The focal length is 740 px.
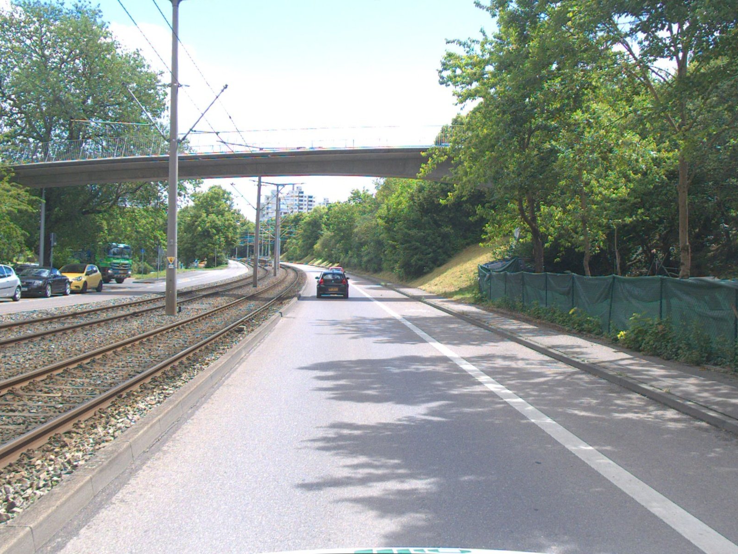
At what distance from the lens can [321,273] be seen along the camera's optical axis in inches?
1539

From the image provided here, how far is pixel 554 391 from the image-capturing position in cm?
1018

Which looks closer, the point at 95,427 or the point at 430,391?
the point at 95,427

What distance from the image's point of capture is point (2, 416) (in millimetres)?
8534

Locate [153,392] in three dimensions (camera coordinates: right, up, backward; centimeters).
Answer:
(-295, -150, -1020)

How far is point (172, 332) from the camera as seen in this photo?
19.4m

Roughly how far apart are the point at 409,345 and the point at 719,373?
682 centimetres

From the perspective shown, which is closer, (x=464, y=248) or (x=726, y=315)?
(x=726, y=315)

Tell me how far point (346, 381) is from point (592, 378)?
378 cm

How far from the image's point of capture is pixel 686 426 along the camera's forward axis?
7.88 meters

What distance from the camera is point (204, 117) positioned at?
2454 centimetres

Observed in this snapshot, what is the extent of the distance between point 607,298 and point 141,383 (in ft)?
35.3

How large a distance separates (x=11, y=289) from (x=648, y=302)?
25.0 metres

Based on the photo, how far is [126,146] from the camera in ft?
158

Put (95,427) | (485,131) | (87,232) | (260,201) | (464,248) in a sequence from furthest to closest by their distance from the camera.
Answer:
(464,248) → (260,201) → (87,232) → (485,131) → (95,427)

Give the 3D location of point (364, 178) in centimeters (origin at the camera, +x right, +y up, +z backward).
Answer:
(-27, 534, -4257)

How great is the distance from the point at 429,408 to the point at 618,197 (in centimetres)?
1992

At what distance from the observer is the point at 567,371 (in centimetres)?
1226

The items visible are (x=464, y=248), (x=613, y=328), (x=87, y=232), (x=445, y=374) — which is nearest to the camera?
(x=445, y=374)

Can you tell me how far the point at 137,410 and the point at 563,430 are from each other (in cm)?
463

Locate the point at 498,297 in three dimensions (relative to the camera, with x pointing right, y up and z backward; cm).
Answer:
(500, -76, -2869)

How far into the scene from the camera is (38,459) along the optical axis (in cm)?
649

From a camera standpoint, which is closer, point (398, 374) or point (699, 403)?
point (699, 403)
